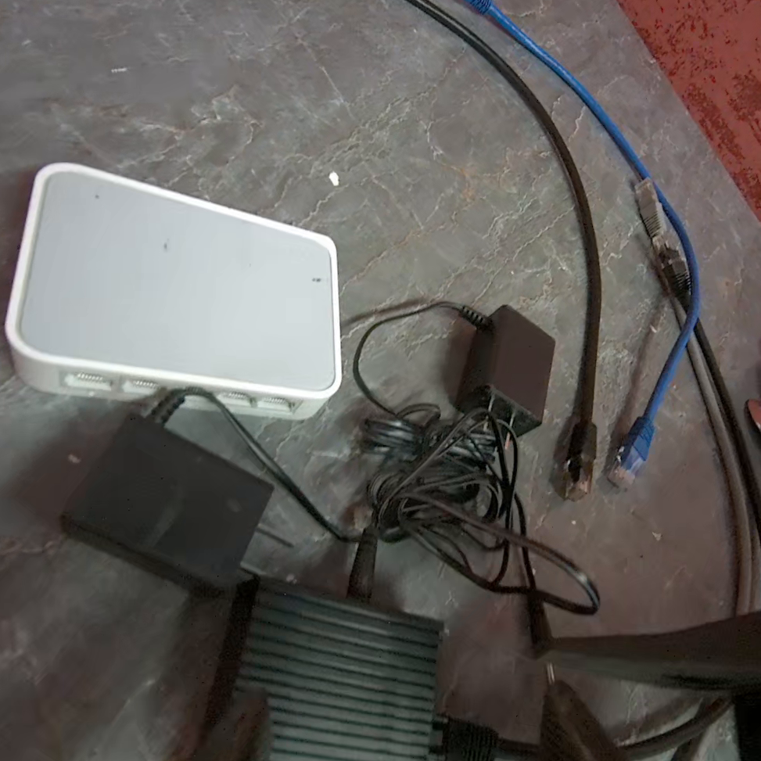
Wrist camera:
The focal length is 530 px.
Query: Return the name of the smaller real object: the black adapter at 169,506 or the white network box at 169,291.
A: the white network box
B: the black adapter
Result: B
Query: If the robot picked up the black adapter, which way would it have to carry it in the image to reach the white network box at 169,291, down or up?
A: up
B: down
Result: A
